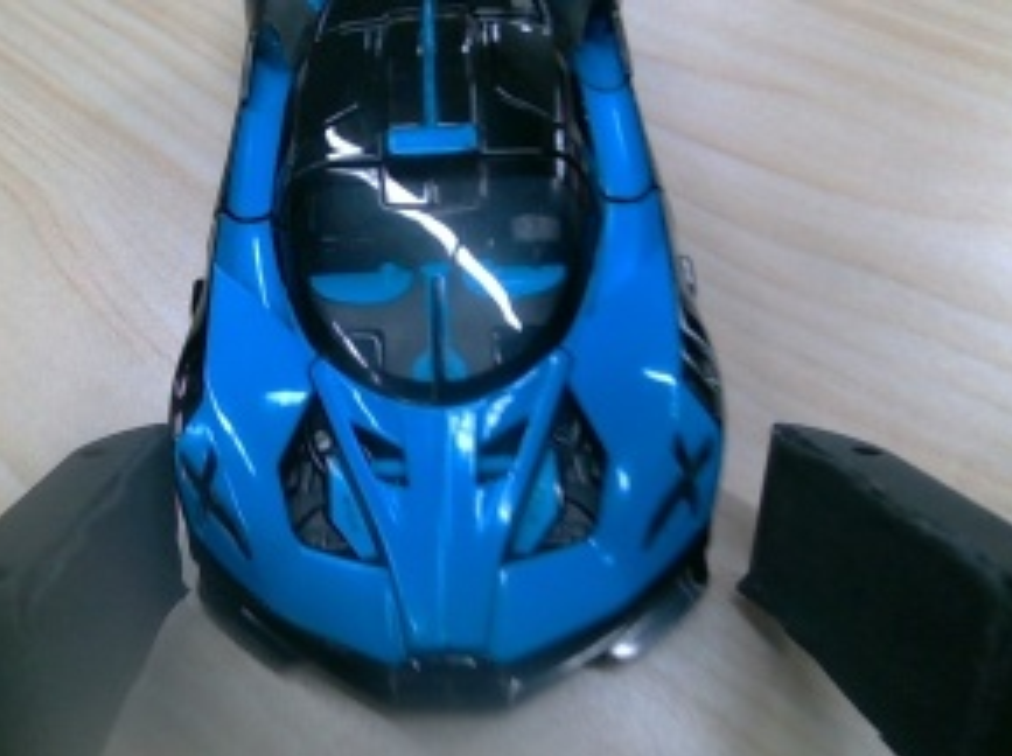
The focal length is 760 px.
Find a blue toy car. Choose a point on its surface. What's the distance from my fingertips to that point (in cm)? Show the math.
Where the fingertips would meet: at (458, 463), depth: about 11.2 cm
Blue toy car: at (446, 428), depth: about 9.2 cm
Ahead = object depth - fingertip depth = 9.2 - 11.2 = -2.0 cm
Right of the fingertips: about -0.3 cm
Down from the fingertips: about -0.5 cm
Total distance = sqrt(ahead^2 + right^2 + down^2) = sqrt((-2.0)^2 + (-0.3)^2 + (-0.5)^2) = 2.1 cm
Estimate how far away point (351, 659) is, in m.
0.090
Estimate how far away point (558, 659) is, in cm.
8.9
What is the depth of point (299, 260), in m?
0.101
